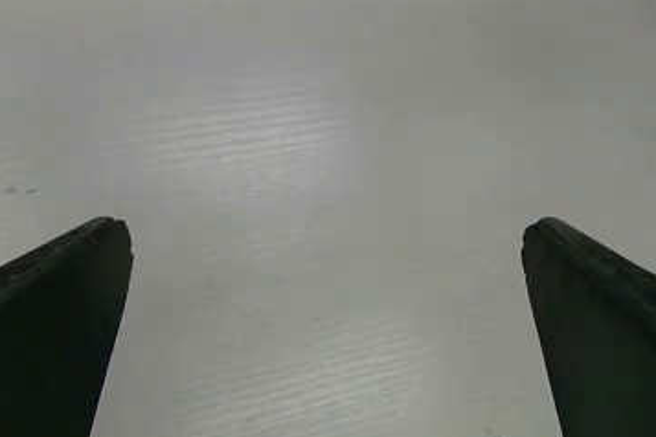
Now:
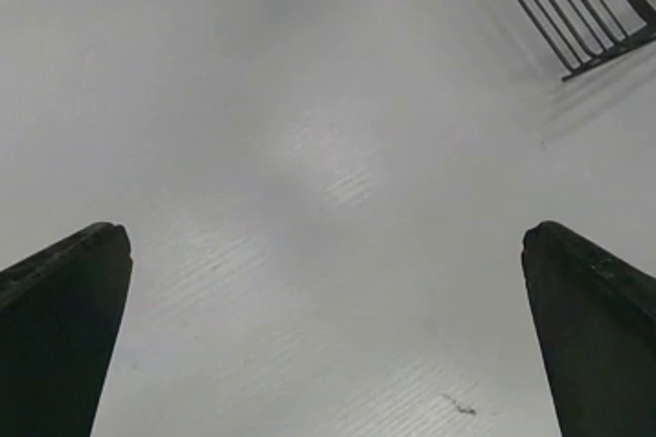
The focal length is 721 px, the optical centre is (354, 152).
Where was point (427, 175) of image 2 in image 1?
[553, 197]
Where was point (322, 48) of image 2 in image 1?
[502, 24]
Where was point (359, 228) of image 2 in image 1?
[471, 224]
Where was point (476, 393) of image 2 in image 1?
out of view
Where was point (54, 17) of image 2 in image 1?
out of view
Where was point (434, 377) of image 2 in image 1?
[487, 404]
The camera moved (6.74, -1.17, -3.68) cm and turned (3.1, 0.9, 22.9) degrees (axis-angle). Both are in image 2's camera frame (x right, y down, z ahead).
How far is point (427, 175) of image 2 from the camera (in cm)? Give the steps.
Match in image 1: (553, 197)
Lens distortion: small
With the camera's turn undone = (553, 197) rotated by (-3.1, -0.9, -22.9) degrees = (551, 156)
Parallax in x = 551 - 427 = 124 px
Pixels from centre = 551 - 354 = 197 px
Depth = (focal length * move right - pixels from centre * move ahead) / parallax = (721 * 6.74 - 197 * (-3.68)) / 124 = (4859.54 - (-724.96)) / 124 = 5584.5 / 124 = 45.0 cm
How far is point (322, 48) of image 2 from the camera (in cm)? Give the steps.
Match in image 1: (502, 24)
Lens distortion: small
With the camera's turn undone = (502, 24) rotated by (-3.1, -0.9, -22.9) degrees = (436, 19)
Parallax in x = 436 - 322 = 114 px
Pixels from centre = 436 - 354 = 82 px
Depth = (focal length * move right - pixels from centre * move ahead) / parallax = (721 * 6.74 - 82 * (-3.68)) / 114 = (4859.54 - (-301.76)) / 114 = 5161.3 / 114 = 45.3 cm
